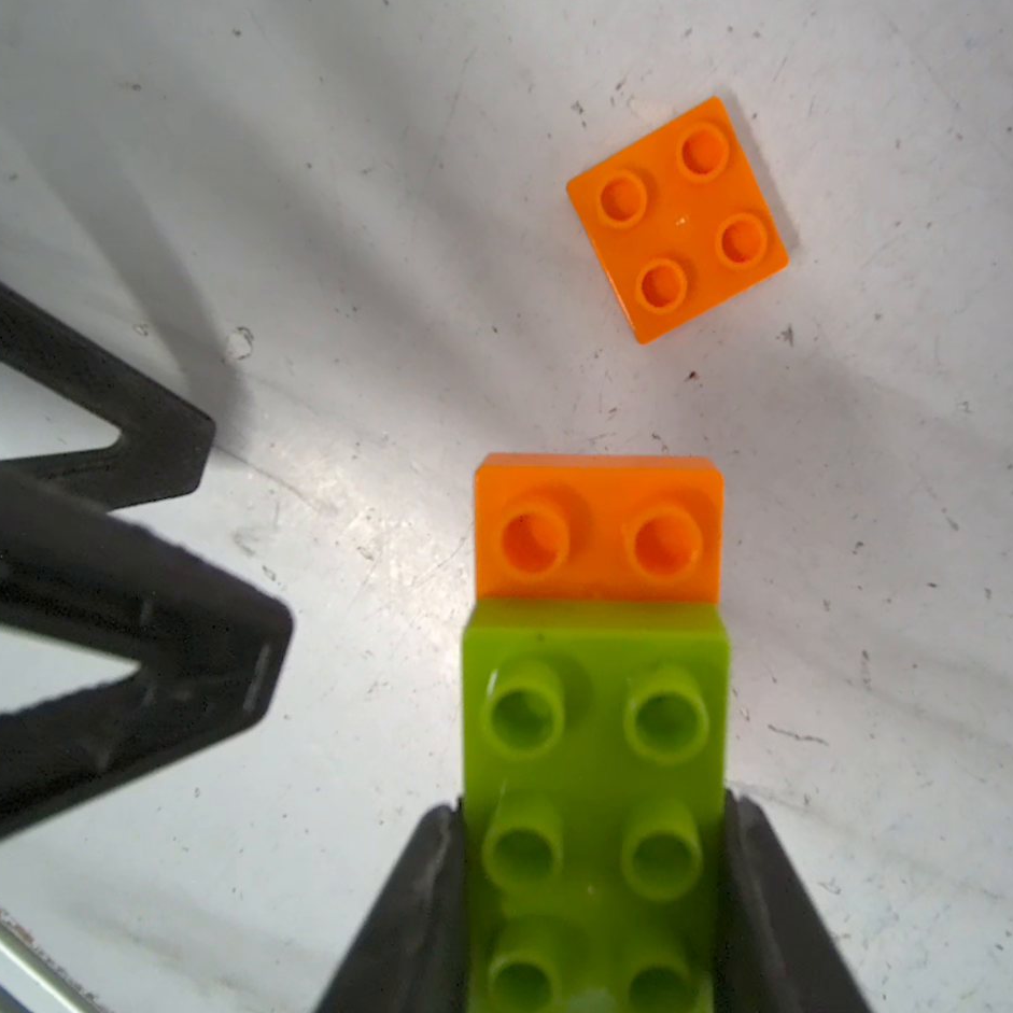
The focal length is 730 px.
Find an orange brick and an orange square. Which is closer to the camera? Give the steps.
Orange brick: at (596, 528), depth ≈ 9.2 cm
Orange square: at (677, 220), depth ≈ 13.4 cm
Comparison: 9.2 < 13.4
Answer: orange brick
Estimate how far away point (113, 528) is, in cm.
7.2
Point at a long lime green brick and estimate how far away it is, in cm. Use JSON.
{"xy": [596, 797], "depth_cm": 8.4}
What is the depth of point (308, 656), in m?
0.157
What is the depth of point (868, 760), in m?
0.160
